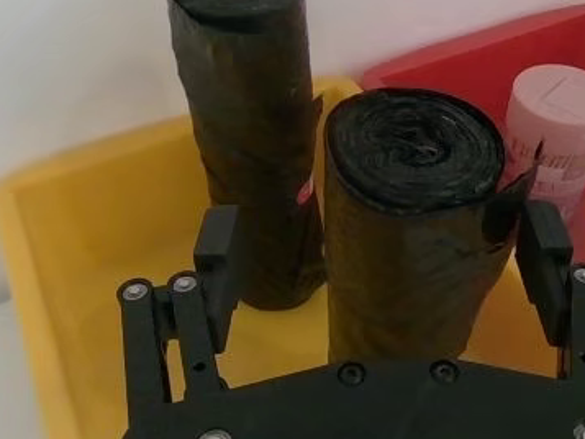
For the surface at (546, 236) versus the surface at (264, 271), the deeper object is the surface at (264, 271).
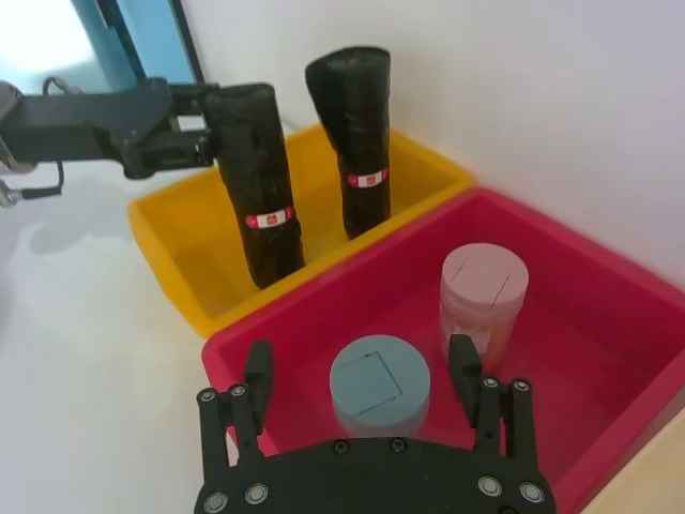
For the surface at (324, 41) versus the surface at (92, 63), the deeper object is the surface at (92, 63).
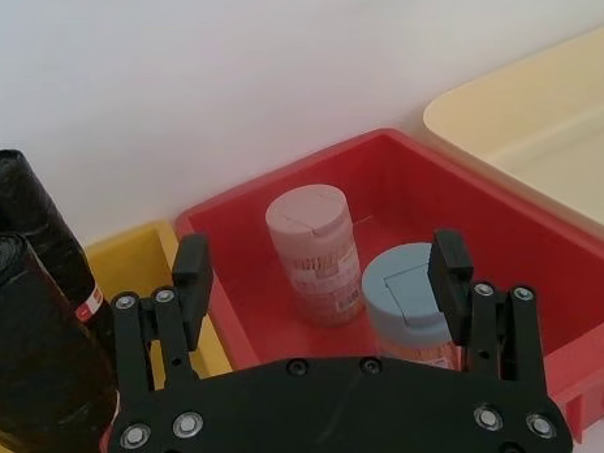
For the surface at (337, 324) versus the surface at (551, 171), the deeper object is the surface at (551, 171).
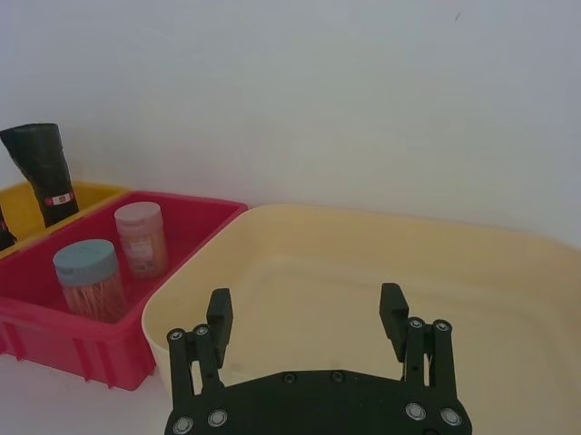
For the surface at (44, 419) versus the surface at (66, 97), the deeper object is the surface at (66, 97).
